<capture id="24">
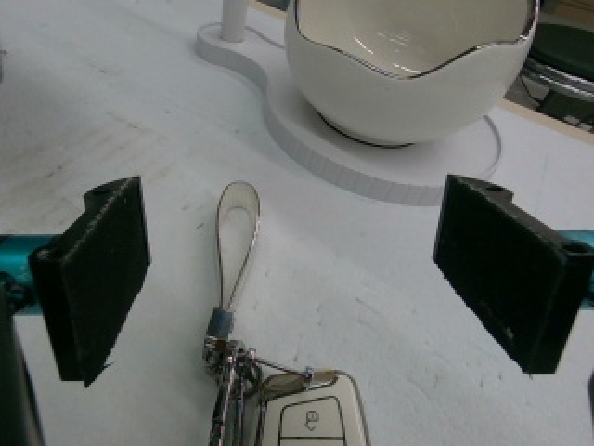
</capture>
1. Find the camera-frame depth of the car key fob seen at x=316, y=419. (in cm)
12.8 cm
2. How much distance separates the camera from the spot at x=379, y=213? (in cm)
23.0 cm
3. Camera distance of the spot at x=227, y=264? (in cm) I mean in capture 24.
18.2 cm
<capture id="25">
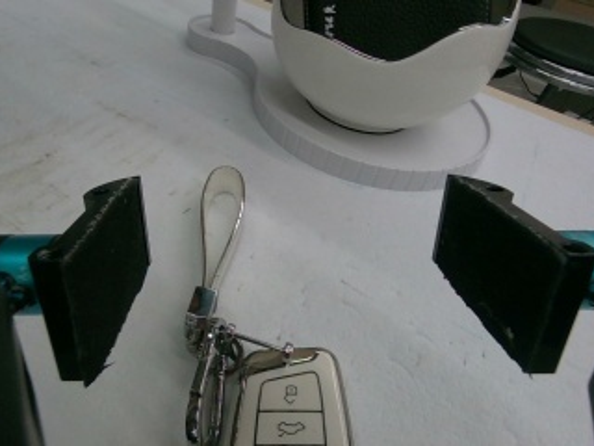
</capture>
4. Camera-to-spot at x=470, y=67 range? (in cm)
20.8 cm
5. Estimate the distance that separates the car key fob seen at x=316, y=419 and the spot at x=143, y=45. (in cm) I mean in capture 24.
31.1 cm
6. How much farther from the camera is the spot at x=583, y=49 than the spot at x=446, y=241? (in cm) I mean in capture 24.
85.8 cm
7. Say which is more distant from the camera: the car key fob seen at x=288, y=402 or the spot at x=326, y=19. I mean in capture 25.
the spot at x=326, y=19
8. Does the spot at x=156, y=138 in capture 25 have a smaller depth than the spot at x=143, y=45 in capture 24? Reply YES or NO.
YES
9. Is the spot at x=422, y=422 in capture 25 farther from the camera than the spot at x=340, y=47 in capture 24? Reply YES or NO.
NO
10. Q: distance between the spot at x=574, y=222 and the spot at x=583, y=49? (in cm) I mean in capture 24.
93.5 cm
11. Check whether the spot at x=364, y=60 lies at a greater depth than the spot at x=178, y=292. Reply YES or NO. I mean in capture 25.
YES
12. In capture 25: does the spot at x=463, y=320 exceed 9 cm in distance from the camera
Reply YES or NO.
YES
